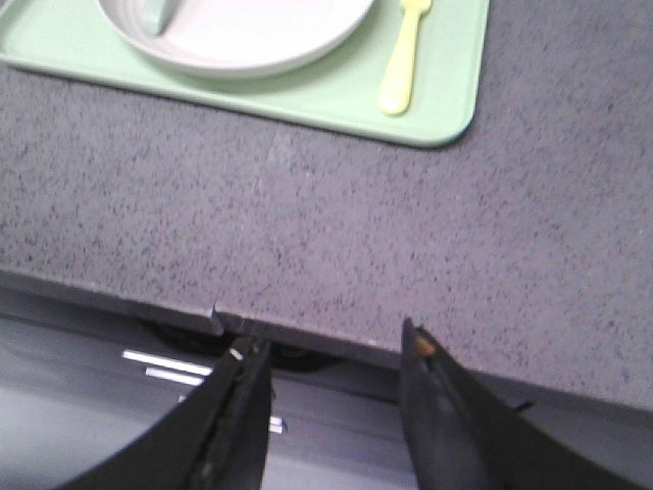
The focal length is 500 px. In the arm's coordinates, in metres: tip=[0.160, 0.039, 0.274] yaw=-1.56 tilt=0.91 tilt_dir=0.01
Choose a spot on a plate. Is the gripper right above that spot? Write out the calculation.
Plate: at (214, 38)
Going straight down, the gripper lands at: (338, 466)
Gap right in the picture ≈ -0.089 m
Gap up in the picture ≈ 0.310 m
Picture right, in the arm's axes = (cos(yaw), sin(yaw)) = (cos(-1.56), sin(-1.56)) = (0.011, -1.000)
Picture up, in the arm's axes = (-sin(yaw), cos(yaw)) = (1.000, 0.011)
Move = gap right × picture right + gap up × picture up = -0.089 × (0.011, -1.000) + 0.310 × (1.000, 0.011) = (0.309, 0.092) m
Target = tip + move = (0.160, 0.039) + (0.309, 0.092) = (0.469, 0.131) m
Length of the move = √(0.309² + 0.092²) = 0.322 m
Lined up (within 0.02 m)? 0.322 ≥ 0.02, so no
